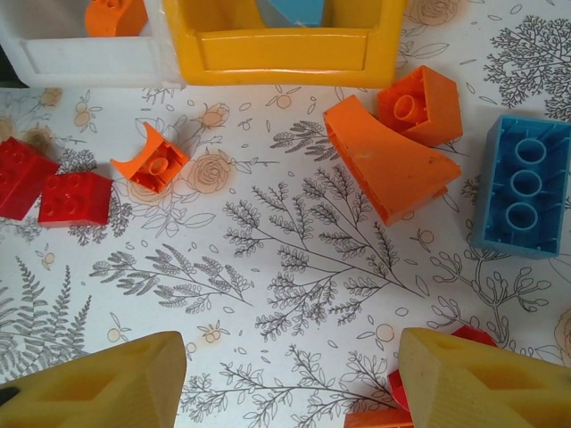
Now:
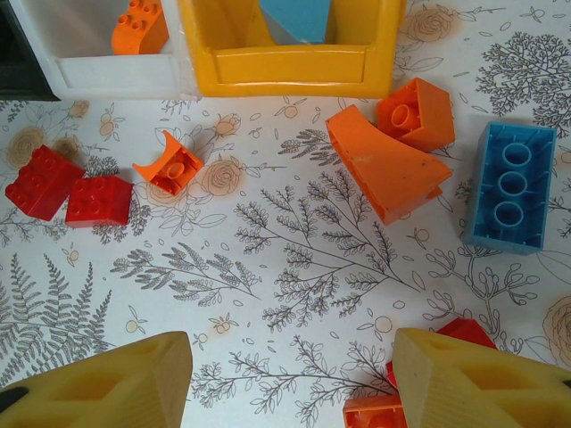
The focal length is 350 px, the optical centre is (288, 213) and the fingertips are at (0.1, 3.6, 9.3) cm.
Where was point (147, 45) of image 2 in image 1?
[124, 25]
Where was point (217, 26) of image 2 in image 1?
[201, 5]
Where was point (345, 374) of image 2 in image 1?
[345, 386]
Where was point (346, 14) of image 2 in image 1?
out of view
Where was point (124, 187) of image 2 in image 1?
[102, 184]
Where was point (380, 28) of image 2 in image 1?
[384, 11]
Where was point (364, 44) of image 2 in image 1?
[366, 27]
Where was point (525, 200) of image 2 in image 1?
[538, 200]
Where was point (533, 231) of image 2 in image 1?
[548, 235]
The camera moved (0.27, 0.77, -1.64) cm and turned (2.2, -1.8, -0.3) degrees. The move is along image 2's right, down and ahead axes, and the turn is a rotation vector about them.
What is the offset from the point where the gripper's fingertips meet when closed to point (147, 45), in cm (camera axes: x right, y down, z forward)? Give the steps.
Same point in image 1: (124, 25)
Lens distortion: small
Without the rotation = (124, 25) rotated by (-2.2, 1.8, 0.3) degrees = (141, 44)
Shift in x = 141 - 147 = -6 px, too small to triangulate
Depth ≈ 26.8 cm
Right of the camera ≈ -10.9 cm
Down from the camera ≈ -13.1 cm
From the fingertips = (right, down, depth) - fingertips = (-10.9, -13.1, 26.8) - (0.1, 3.6, 9.3) = (-11.0, -16.7, 17.5) cm
Would closing now pinch that exact spot? no
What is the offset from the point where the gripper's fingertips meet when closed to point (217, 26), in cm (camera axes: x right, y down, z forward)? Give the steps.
Same point in image 1: (201, 5)
Lens distortion: small
Without the rotation = (201, 5) rotated by (-2.2, 1.8, 0.3) degrees = (215, 24)
Shift in x = 215 - 217 = -2 px, too small to triangulate
Depth ≈ 21.7 cm
Right of the camera ≈ -4.5 cm
Down from the camera ≈ -11.8 cm
From the fingertips = (right, down, depth) - fingertips = (-4.5, -11.8, 21.7) - (0.1, 3.6, 9.3) = (-4.6, -15.4, 12.4) cm
Would closing now pinch that exact spot? no
